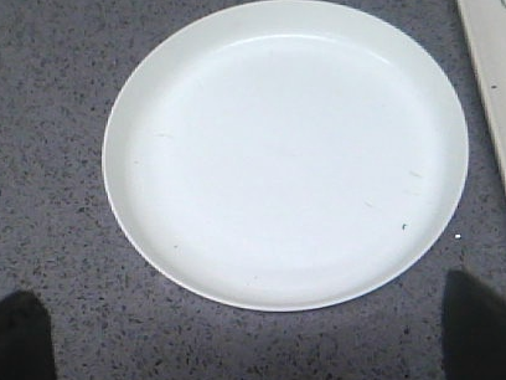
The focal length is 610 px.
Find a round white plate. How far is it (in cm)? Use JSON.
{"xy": [285, 150], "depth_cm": 32.8}
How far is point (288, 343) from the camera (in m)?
0.281
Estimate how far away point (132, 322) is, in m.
0.294
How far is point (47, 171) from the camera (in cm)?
34.1
